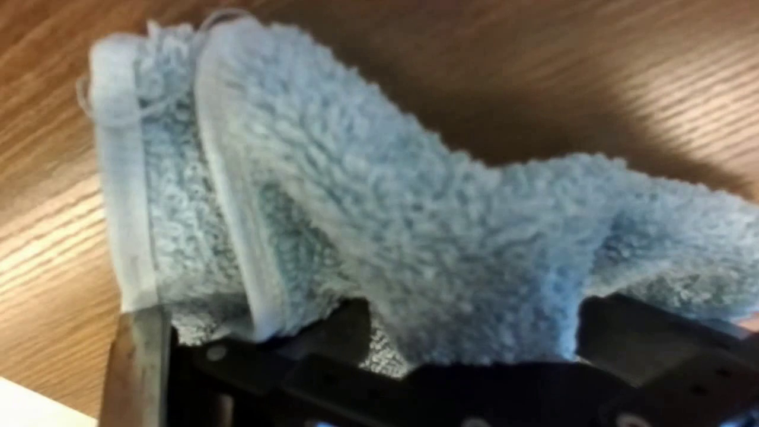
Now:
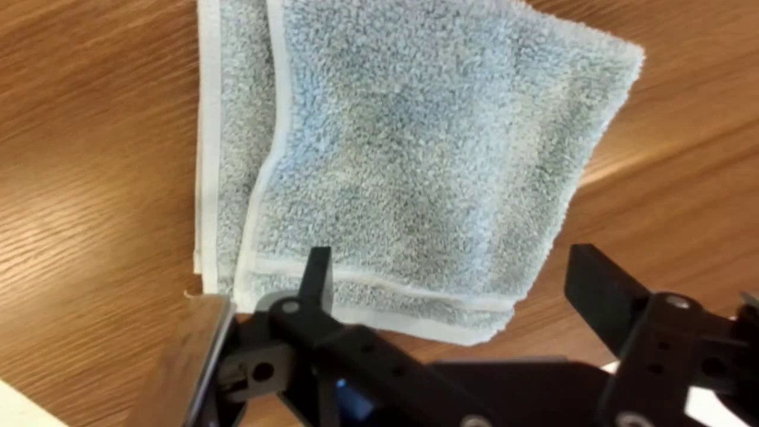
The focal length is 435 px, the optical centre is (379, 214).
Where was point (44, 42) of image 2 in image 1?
out of view
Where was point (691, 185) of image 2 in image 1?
out of view
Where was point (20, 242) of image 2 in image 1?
[111, 289]
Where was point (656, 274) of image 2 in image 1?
out of view
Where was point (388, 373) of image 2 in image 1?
on the gripper
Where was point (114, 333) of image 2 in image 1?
hidden
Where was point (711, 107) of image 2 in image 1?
out of view
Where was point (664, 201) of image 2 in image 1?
out of view
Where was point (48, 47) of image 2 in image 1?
out of view
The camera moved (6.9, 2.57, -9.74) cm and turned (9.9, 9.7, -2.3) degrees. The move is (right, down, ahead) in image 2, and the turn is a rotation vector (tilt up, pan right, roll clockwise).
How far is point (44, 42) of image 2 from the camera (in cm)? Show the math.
In image 1: out of view, so can't triangulate
Depth ≈ 16.9 cm
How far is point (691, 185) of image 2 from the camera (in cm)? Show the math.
In image 1: out of view, so can't triangulate
Depth ≈ 25.5 cm
